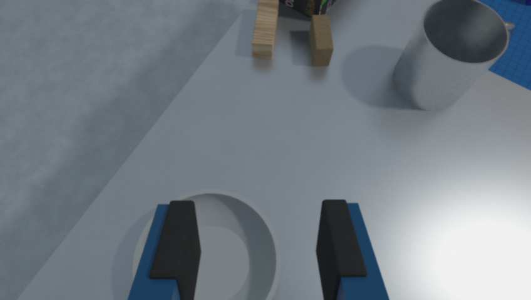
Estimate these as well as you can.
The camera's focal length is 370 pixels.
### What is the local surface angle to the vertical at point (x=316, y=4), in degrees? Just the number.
0

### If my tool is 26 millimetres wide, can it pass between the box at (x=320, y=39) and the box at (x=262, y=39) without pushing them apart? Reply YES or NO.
YES.

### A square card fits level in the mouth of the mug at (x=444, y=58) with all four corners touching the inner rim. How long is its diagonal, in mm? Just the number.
82

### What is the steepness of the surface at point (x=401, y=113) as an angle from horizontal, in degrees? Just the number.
0

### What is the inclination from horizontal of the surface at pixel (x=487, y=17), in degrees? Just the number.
90

